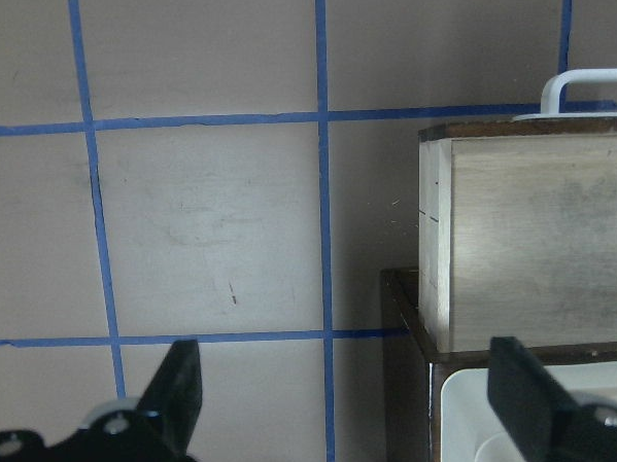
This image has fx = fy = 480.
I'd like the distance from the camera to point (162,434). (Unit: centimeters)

about 10.9 cm

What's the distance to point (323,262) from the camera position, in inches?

about 20.4 in

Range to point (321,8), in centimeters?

about 46.6 cm

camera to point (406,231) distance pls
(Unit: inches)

about 20.1 in

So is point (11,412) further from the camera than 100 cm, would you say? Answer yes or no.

no

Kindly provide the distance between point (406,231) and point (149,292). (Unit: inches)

about 11.3 in

